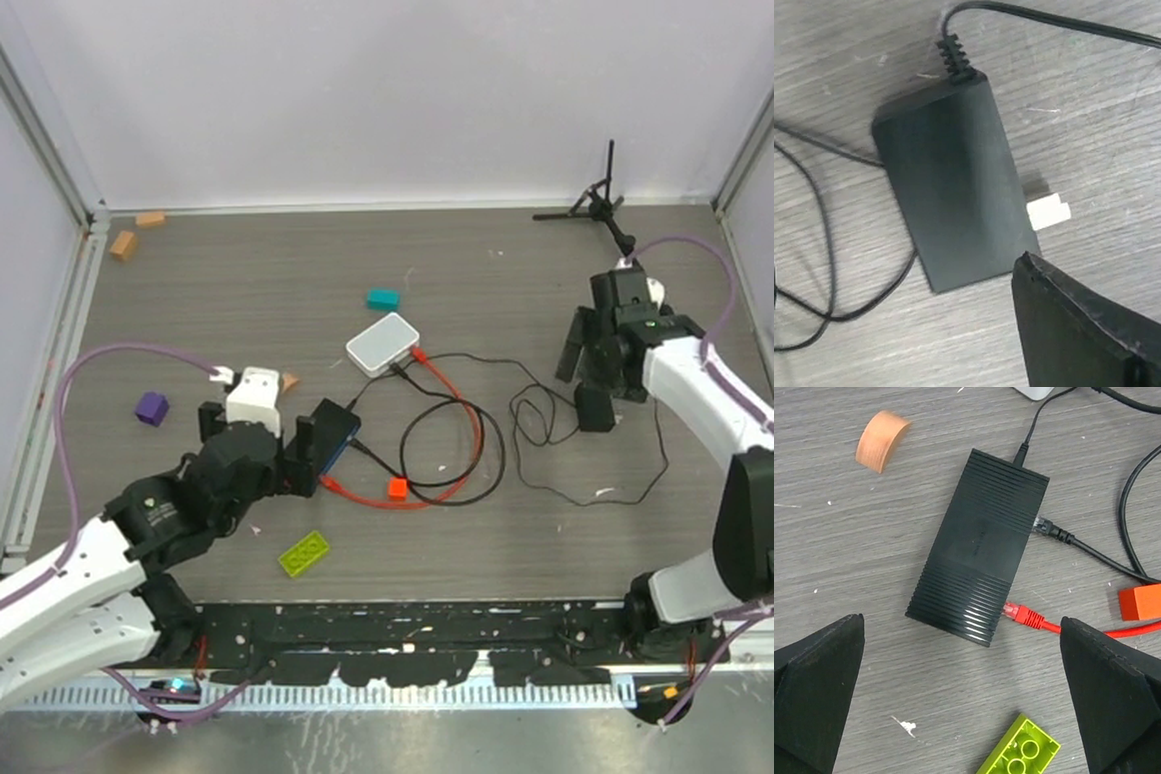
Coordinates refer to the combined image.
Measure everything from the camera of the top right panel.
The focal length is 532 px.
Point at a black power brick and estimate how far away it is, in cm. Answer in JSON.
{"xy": [958, 194], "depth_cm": 19.0}
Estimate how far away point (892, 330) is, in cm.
24.6
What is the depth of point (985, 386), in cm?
25.3
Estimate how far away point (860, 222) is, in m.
0.229
